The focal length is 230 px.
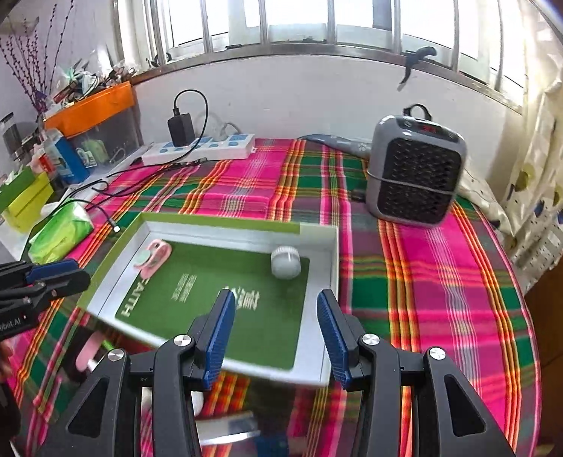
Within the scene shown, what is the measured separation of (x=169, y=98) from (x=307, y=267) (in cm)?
55.9

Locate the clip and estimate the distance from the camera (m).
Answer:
(153, 257), 0.223 m

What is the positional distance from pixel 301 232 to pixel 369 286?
0.086 metres

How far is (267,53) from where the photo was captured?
388 mm

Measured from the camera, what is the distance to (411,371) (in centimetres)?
6.1

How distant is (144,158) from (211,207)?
0.278 meters

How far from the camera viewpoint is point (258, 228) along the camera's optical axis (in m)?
0.240

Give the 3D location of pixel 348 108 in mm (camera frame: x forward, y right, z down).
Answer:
(433, 144, -257)

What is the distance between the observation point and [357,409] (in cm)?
12.7

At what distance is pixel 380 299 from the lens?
0.199 metres

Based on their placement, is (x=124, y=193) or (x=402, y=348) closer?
(x=402, y=348)

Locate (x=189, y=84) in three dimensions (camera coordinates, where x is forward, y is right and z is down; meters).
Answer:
(0.455, -0.222, -0.358)

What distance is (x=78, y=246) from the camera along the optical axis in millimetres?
267

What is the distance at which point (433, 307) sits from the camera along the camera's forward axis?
0.184 meters

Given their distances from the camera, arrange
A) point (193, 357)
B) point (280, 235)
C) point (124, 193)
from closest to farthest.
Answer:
point (193, 357) → point (280, 235) → point (124, 193)

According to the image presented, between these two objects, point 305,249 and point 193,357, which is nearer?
point 193,357

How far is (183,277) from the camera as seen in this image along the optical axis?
0.224 meters

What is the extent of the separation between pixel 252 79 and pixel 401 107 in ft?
1.068

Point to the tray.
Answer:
(324, 285)
